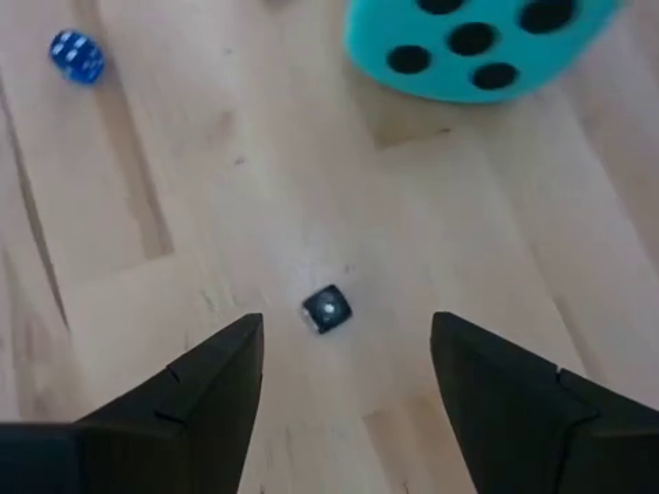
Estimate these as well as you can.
Prompt: What move do the gripper fingers need, in their own frame, to reach the tiny blue die @ (76, 56), in m? Reply in plain English.
Response: Shift 0.101m to the left, 0.068m up and 0.088m forward.

Prompt: How far to the left or right of where the gripper is pointing is the tiny black die @ (328, 309), in m? Reply in plain English.
Response: Approximately 0.004m to the left.

Prompt: Robot self-check: advance 0.07m in gripper direction; still short of the tiny black die @ (328, 309)? Return a boolean.
Response: false

